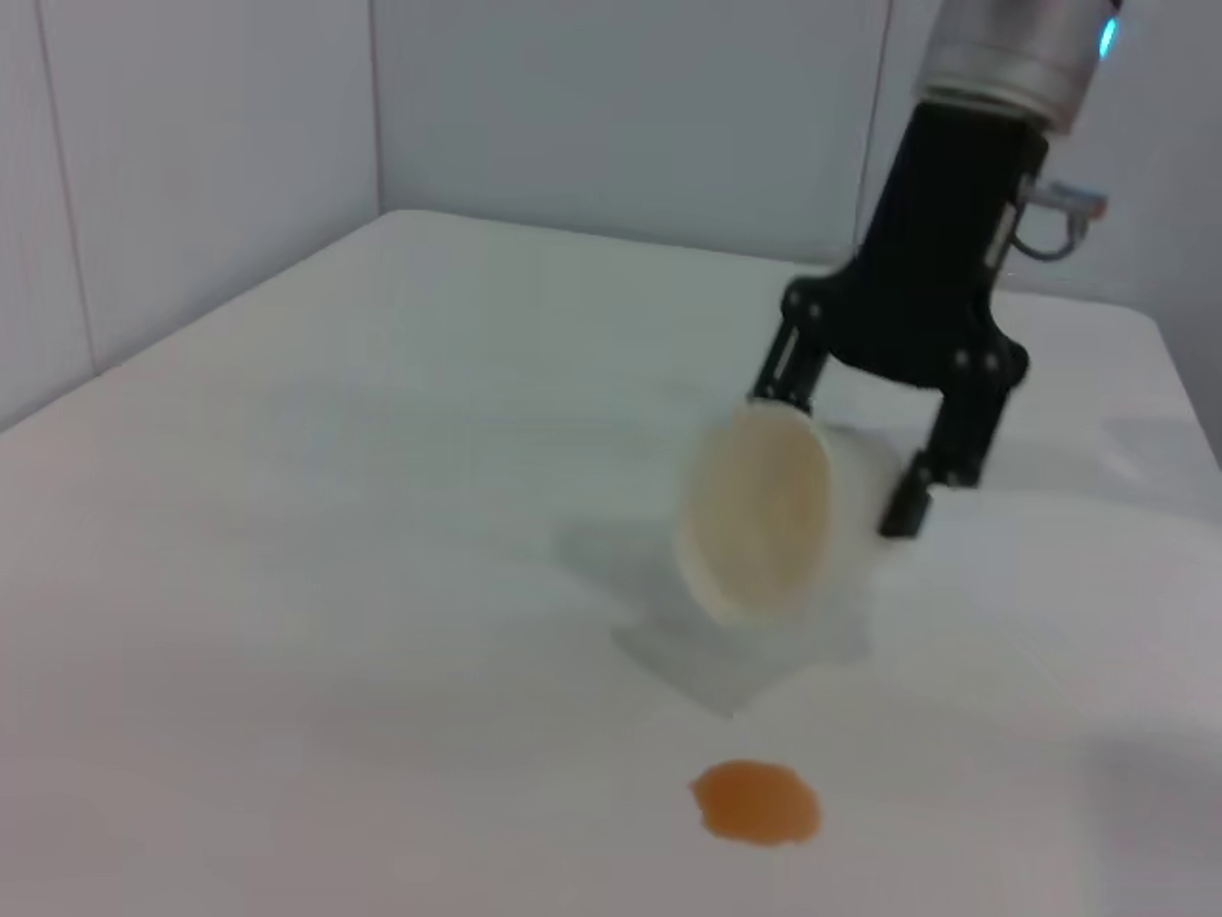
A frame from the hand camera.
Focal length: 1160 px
open gripper how much for the stain?
Answer: 4.0 centimeters
